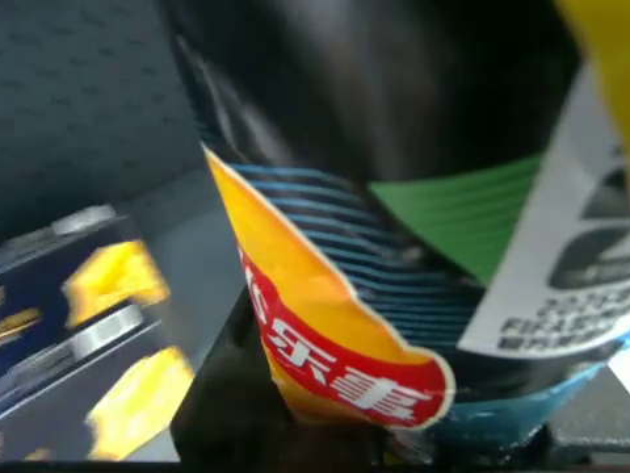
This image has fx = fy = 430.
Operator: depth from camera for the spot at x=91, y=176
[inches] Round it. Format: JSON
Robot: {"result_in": 16}
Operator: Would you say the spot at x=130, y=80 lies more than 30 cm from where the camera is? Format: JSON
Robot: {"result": true}
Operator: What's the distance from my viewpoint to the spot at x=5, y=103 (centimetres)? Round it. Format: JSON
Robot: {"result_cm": 34}
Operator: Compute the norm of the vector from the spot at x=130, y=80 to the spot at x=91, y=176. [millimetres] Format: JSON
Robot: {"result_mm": 94}
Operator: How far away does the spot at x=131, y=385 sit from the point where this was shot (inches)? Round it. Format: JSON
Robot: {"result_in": 11}
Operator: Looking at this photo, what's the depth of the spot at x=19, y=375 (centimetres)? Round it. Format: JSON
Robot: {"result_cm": 25}
